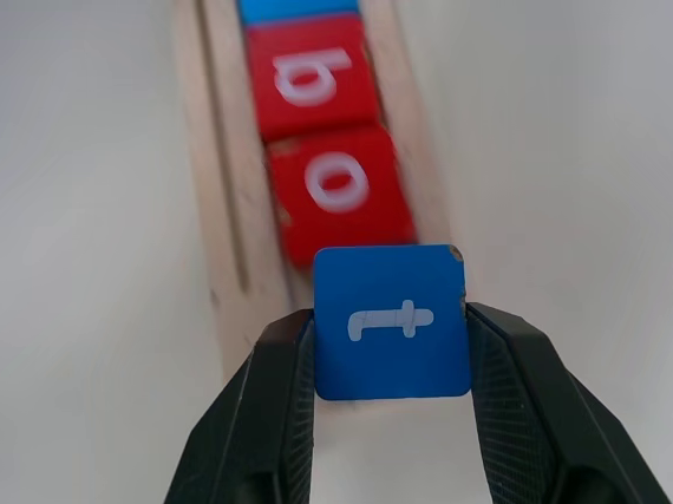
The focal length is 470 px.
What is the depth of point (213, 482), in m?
0.058
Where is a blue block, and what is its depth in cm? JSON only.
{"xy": [389, 301], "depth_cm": 9.4}
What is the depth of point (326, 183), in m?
0.120
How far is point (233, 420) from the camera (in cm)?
6.4
